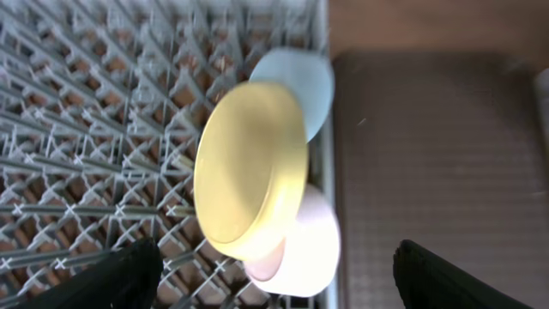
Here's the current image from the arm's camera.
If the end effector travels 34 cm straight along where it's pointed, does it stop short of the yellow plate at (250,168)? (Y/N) N
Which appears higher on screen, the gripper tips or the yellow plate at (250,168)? the yellow plate at (250,168)
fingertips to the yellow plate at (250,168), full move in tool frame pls 2.2 cm left, 4.5 cm down, 14.0 cm forward
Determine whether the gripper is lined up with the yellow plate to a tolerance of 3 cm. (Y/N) N
